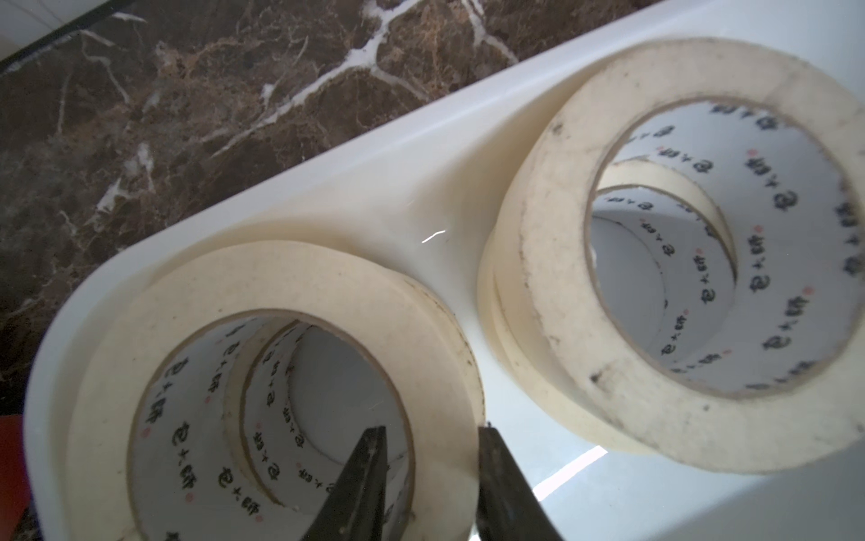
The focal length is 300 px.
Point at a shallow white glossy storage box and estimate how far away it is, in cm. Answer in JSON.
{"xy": [401, 192], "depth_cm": 11.9}
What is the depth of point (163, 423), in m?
0.090
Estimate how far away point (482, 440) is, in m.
0.085
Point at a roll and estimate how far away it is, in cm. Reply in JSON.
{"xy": [728, 380], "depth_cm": 9.0}
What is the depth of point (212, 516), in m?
0.099
